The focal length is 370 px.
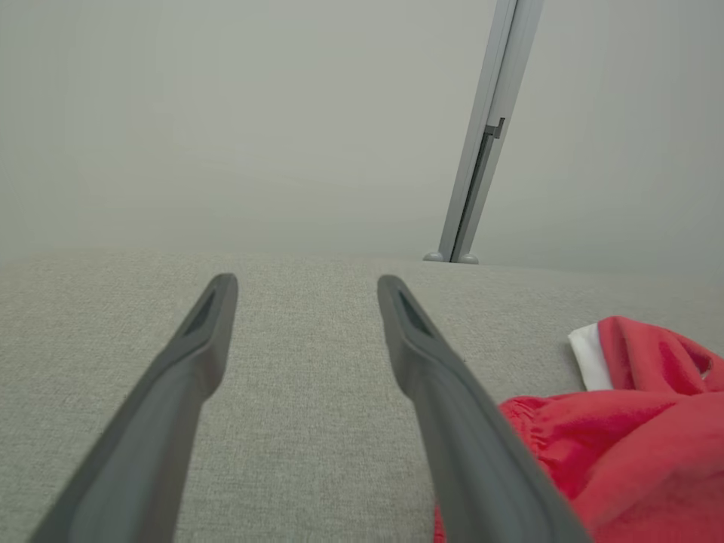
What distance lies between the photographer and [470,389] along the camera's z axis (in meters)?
0.073

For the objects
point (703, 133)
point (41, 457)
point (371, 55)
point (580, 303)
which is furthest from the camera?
point (703, 133)

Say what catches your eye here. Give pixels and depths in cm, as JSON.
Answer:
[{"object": "garment", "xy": [666, 446], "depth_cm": 15.4}]

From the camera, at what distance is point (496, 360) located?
0.300 m

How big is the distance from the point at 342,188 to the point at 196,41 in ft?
1.142

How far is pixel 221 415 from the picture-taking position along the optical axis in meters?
0.225

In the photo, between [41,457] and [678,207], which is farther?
[678,207]

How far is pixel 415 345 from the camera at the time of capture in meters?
0.081

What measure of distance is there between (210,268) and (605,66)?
69.2cm

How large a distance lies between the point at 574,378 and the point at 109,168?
30.79 inches

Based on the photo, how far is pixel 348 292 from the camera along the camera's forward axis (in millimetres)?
372

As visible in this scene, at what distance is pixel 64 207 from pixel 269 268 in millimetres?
589

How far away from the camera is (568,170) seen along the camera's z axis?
2.347 feet

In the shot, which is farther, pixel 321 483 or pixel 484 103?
pixel 484 103

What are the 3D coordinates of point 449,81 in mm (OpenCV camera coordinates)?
(145, -316, 623)

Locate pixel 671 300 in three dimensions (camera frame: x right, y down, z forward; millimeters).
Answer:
(334, 31, 434)

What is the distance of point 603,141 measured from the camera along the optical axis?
69.2 cm

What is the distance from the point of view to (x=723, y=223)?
2.598 ft
